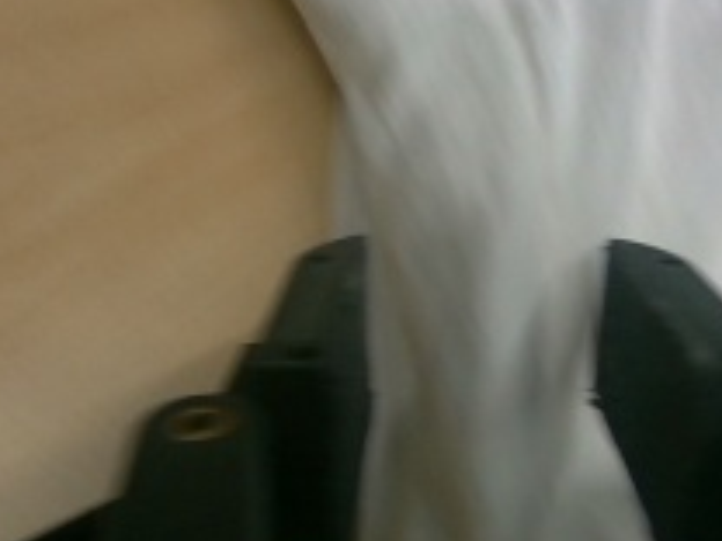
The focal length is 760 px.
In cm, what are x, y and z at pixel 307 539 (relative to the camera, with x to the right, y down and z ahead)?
(-0.6, 2.9, 8.1)

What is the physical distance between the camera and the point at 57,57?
0.607 feet

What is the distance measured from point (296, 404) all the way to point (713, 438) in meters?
0.042

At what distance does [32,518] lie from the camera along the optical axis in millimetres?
129

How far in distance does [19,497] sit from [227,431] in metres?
0.080

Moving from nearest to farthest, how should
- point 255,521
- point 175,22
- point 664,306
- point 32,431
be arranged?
point 255,521, point 664,306, point 32,431, point 175,22

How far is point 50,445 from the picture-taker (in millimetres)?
136

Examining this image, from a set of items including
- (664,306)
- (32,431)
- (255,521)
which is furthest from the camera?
(32,431)

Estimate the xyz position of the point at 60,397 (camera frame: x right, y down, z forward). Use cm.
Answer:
(-5.4, 2.3, 14.1)

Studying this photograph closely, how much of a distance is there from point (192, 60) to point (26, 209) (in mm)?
55

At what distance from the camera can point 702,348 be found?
0.075 metres

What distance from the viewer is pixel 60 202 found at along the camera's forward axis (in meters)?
0.163

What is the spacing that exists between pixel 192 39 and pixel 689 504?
6.35 inches

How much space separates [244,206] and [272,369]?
9.6 centimetres

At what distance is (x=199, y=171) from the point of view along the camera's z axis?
0.560 ft

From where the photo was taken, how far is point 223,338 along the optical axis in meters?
0.150

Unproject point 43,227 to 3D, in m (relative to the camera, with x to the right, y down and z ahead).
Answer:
(-0.065, -0.009, 0.160)

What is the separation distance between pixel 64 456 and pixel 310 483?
7.4cm

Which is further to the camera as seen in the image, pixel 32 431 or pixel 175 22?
pixel 175 22

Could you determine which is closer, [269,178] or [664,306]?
[664,306]

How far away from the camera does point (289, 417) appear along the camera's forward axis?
0.251ft

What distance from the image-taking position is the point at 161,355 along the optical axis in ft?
0.481
